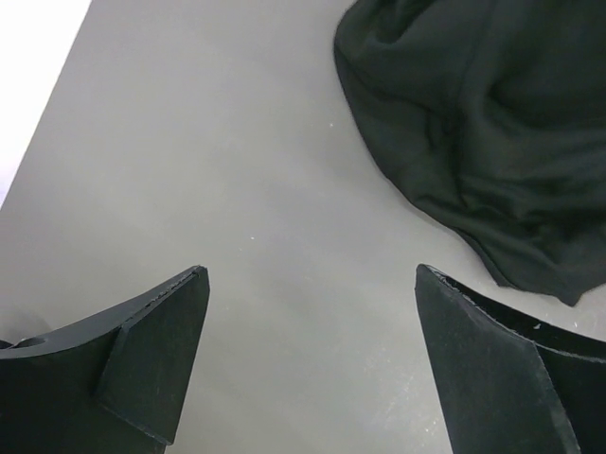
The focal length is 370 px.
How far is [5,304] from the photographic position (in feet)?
1.275

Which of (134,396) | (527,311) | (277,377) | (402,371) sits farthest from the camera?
(277,377)

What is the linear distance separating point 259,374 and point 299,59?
261 mm

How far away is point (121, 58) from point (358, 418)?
37.7 centimetres

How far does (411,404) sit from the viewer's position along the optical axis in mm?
278

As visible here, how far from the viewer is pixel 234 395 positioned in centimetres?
31.8

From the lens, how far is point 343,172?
287 millimetres

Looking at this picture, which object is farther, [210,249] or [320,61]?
[210,249]

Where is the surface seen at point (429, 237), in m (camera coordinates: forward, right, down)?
(0.271, 0.089, 0.008)

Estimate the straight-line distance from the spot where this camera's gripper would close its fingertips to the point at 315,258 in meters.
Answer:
0.146

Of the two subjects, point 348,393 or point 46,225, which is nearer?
point 348,393

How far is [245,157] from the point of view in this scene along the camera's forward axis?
1.012 feet

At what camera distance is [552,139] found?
0.221 metres

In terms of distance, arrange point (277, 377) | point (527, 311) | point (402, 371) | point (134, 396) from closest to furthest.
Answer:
point (134, 396)
point (527, 311)
point (402, 371)
point (277, 377)

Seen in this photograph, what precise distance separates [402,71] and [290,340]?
0.714ft

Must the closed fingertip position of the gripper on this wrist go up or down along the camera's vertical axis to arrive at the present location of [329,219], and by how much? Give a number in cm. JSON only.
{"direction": "up", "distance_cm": 2.5}

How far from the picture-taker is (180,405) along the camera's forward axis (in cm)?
12.1

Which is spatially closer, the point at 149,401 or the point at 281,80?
the point at 149,401

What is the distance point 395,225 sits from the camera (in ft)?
0.910

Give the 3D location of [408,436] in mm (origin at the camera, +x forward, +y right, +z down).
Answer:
(279, 77, 159)

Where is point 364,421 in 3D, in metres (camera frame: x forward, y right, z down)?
(0.288, 0.044, 0.152)

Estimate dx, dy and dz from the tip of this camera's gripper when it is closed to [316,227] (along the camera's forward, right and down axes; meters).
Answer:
(0.145, 0.006, -0.019)

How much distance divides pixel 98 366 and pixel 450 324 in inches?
3.67

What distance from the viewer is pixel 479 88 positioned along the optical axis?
0.221 m

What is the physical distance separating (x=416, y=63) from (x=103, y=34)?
295 mm

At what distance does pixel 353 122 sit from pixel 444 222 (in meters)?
0.101

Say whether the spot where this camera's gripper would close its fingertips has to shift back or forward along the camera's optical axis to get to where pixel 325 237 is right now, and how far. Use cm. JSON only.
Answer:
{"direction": "forward", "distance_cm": 14.3}
